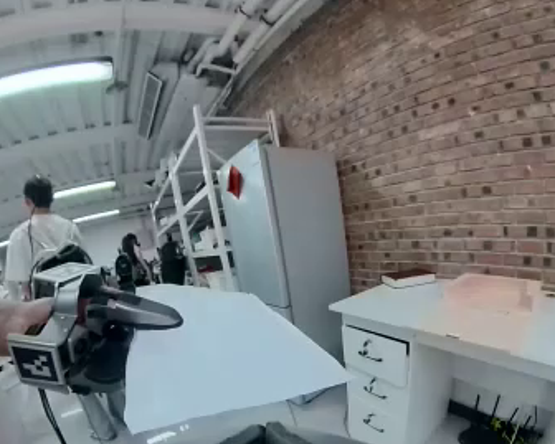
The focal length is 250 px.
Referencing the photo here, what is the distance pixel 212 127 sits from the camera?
1.970 metres

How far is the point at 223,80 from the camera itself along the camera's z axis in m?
2.581

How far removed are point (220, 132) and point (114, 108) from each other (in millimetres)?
2111

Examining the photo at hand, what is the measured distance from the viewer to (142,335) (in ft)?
0.752

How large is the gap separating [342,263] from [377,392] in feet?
2.963

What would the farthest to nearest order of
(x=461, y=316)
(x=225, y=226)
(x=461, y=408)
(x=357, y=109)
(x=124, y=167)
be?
(x=124, y=167) > (x=225, y=226) > (x=357, y=109) > (x=461, y=408) > (x=461, y=316)

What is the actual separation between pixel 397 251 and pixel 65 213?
5848 mm

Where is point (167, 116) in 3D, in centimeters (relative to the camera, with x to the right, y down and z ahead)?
(-130.5, -135.4, 300.3)

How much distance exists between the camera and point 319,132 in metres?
1.896

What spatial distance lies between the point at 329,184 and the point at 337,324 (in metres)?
0.936

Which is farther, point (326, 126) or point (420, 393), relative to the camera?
point (326, 126)

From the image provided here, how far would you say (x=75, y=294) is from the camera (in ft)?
0.664

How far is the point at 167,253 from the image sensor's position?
241.5 centimetres

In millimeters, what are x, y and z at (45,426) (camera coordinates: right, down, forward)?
(-2097, 1628, 1189)

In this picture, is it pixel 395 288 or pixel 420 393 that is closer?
pixel 420 393

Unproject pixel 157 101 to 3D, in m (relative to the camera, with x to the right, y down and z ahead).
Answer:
(-1.282, -1.403, 2.675)

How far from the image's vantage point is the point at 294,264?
142.3 cm

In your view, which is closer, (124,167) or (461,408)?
(461,408)

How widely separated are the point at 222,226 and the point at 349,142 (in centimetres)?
103.8

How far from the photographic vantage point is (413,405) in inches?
29.93

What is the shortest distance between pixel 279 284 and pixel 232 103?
7.888 ft

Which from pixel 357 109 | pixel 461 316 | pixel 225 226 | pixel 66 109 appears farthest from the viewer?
pixel 66 109

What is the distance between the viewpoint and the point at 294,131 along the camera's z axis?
6.970 ft
